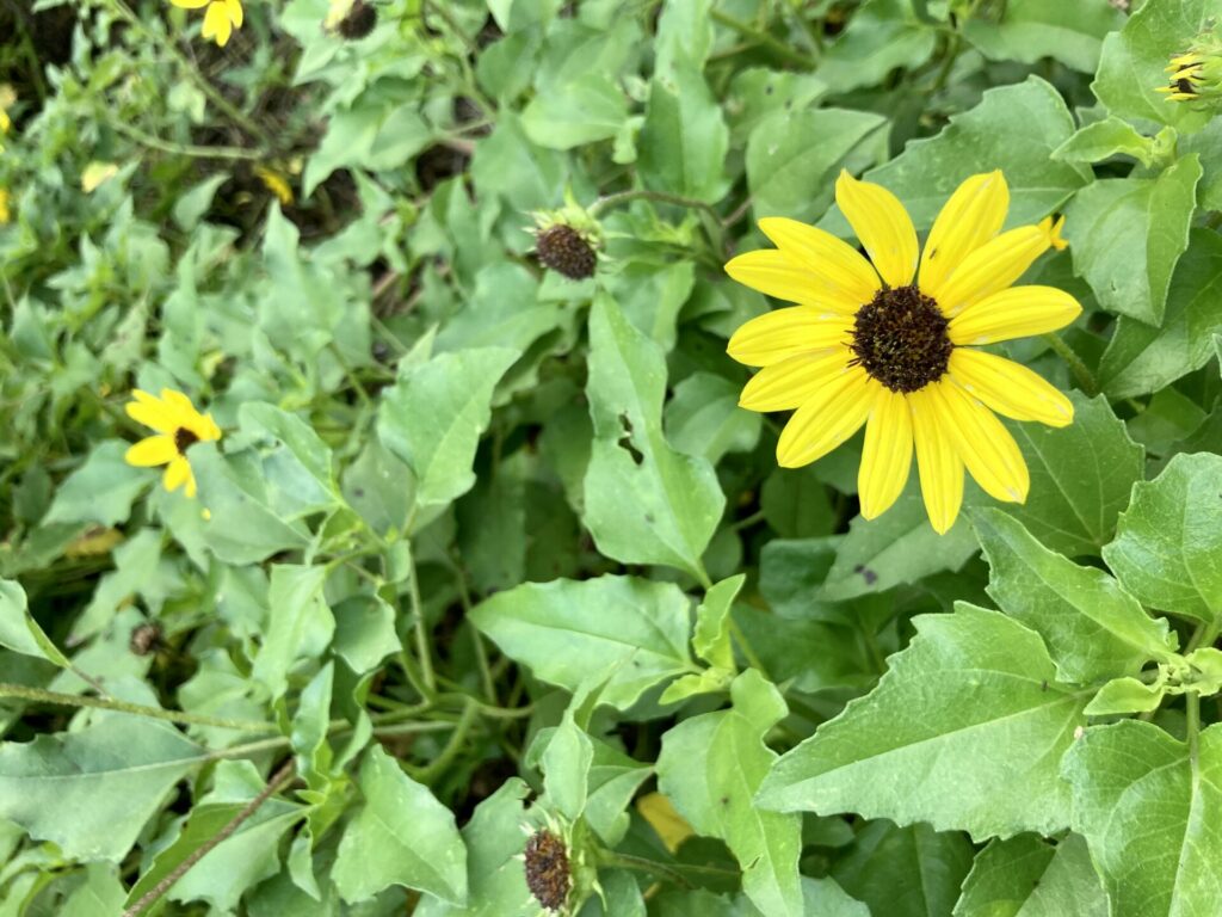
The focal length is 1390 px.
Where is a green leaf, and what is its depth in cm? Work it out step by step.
Location: (955, 725)
Edges: (759, 799), (1074, 694)
Apparent size = √((1074 - 759)² + (799 - 694)²) = 332 px
True size ≈ 5.6 cm
Depth = focal length · true size / apparent size = 1390 · 5.6 / 332 = 23.4 cm
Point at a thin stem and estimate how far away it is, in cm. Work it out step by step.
Location: (186, 146)
Edges: (111, 125), (261, 158)
Apparent size = √((261 - 111)² + (158 - 125)²) = 154 px
True size ≈ 6.1 cm
Depth = focal length · true size / apparent size = 1390 · 6.1 / 154 = 55.1 cm
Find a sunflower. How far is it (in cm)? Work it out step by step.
Location: (905, 343)
Edges: (760, 220), (1029, 479)
Apparent size = √((1029 - 760)² + (479 - 220)²) = 373 px
True size ≈ 6.6 cm
Depth = focal length · true size / apparent size = 1390 · 6.6 / 373 = 24.6 cm
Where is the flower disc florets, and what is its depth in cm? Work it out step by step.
Location: (902, 339)
Edges: (876, 294), (926, 385)
Apparent size = √((926 - 876)² + (385 - 294)²) = 104 px
True size ≈ 1.8 cm
Depth = focal length · true size / apparent size = 1390 · 1.8 / 104 = 24.1 cm
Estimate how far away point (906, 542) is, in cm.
28.1
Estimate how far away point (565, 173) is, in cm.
37.1
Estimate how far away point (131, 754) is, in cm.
31.3
